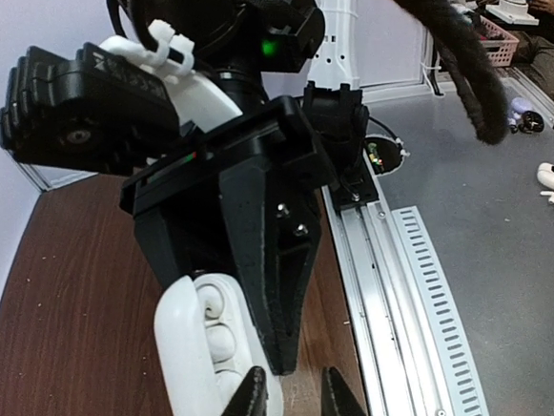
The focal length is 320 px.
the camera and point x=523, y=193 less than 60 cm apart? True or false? true
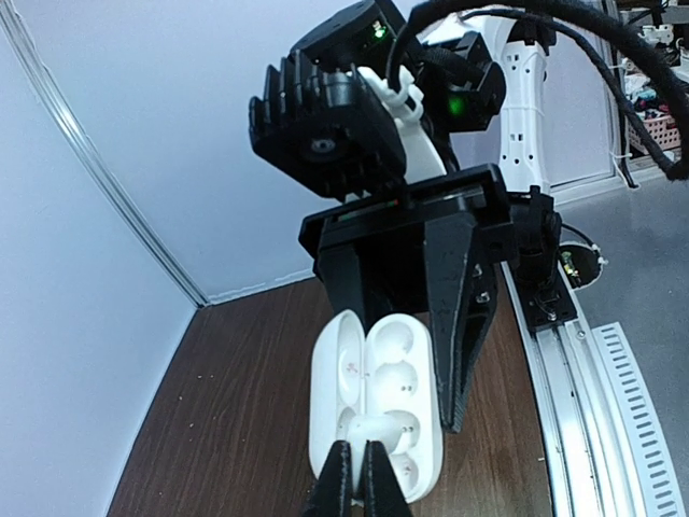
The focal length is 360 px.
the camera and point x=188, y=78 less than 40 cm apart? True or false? false
